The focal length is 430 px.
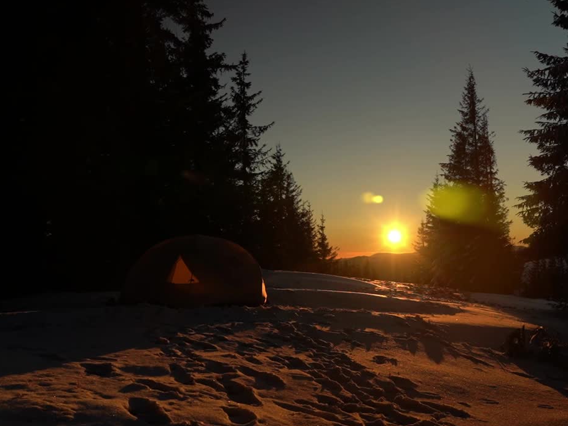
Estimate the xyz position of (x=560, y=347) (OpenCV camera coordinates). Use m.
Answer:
(4.66, 2.27, 7.13)

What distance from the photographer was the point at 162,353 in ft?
17.2

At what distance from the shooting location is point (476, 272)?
24191mm

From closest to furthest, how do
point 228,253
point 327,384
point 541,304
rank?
1. point 327,384
2. point 228,253
3. point 541,304

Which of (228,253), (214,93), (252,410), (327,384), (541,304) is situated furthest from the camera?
(214,93)

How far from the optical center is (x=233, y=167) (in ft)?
74.6

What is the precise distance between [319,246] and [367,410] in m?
43.4

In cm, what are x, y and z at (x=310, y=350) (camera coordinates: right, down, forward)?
(36, 190, 603)

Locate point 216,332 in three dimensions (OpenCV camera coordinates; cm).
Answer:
(-102, 180, 661)

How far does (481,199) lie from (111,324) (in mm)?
25102

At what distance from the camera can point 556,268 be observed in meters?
14.1

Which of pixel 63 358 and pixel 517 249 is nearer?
pixel 63 358

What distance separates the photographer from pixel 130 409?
3465 mm

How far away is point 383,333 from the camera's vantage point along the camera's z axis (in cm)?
743

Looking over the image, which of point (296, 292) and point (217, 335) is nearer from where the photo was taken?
point (217, 335)

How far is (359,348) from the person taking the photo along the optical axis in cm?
634

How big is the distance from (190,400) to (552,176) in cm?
1358

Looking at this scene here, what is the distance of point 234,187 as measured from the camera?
20.4 metres

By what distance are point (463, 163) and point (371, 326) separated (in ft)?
79.1

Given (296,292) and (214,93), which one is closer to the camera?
(296,292)

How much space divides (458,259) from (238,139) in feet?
49.7

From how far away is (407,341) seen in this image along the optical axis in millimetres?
7011

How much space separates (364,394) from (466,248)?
23.3 meters
